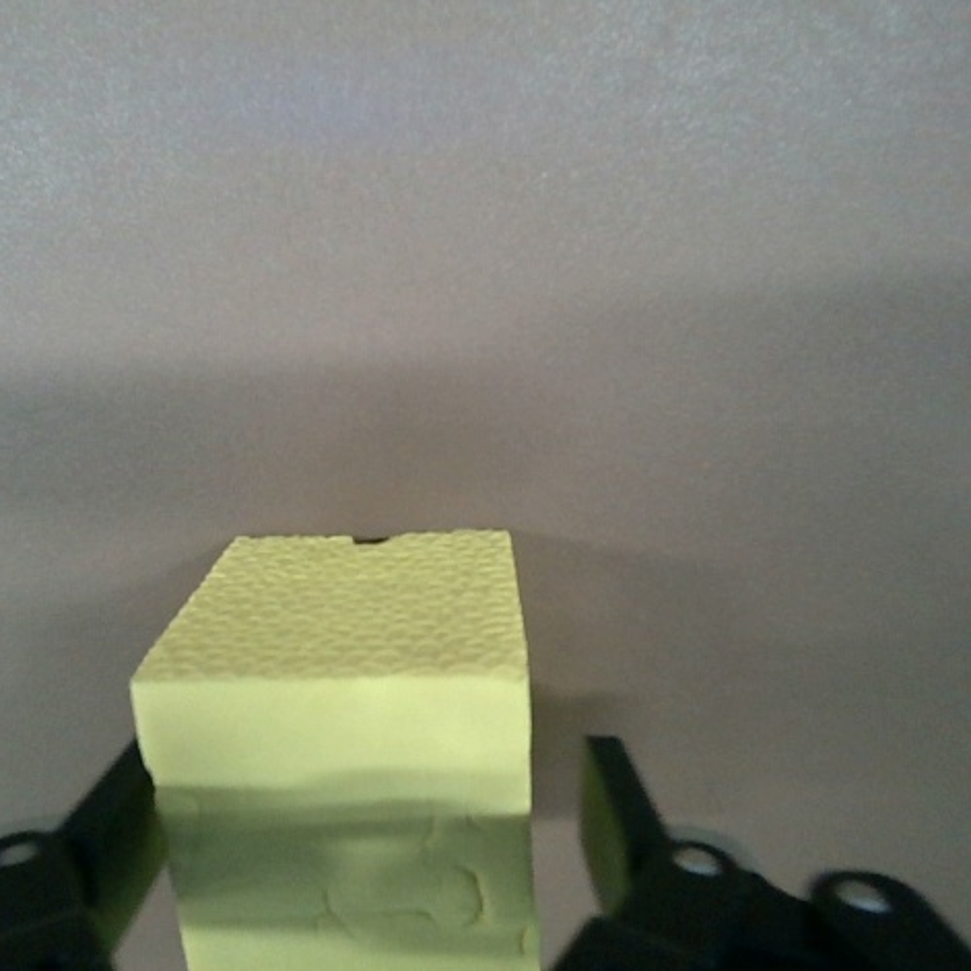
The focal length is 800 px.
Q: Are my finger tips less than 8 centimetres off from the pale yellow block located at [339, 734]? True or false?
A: True.
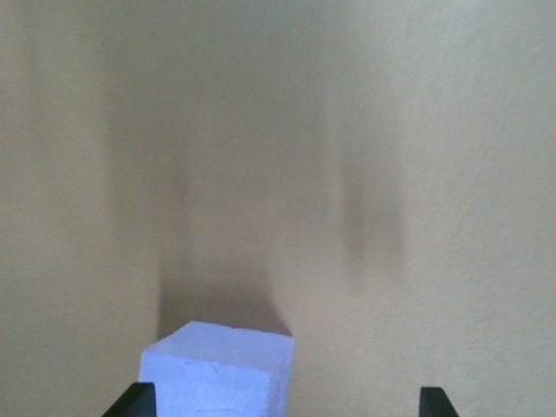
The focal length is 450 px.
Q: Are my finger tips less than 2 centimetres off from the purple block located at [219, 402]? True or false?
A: False.
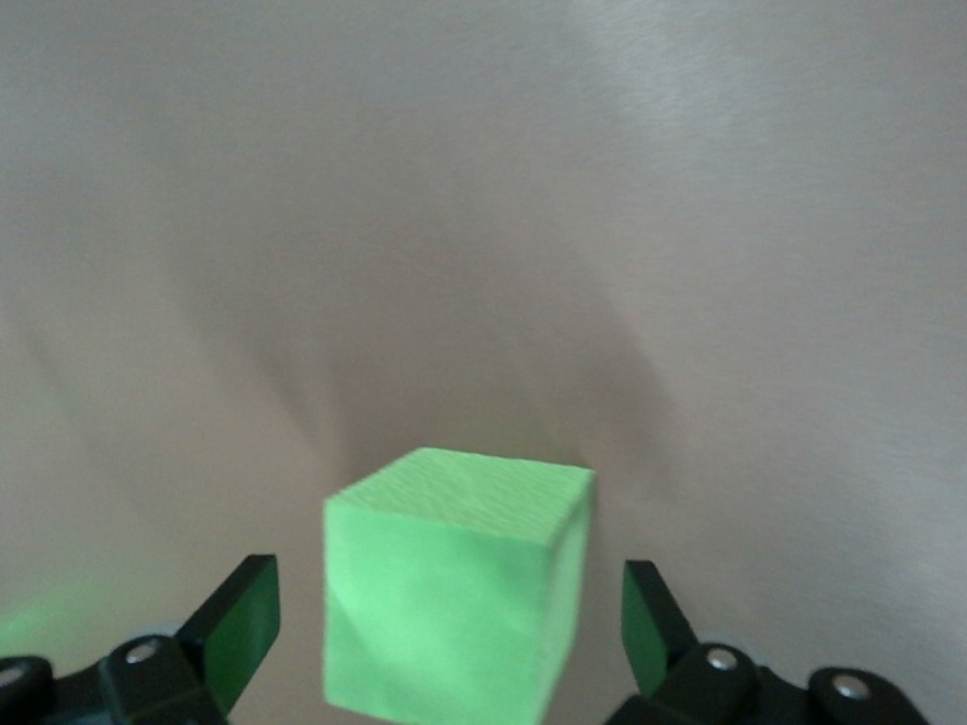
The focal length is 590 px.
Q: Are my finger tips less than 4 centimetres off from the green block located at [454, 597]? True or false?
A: True.
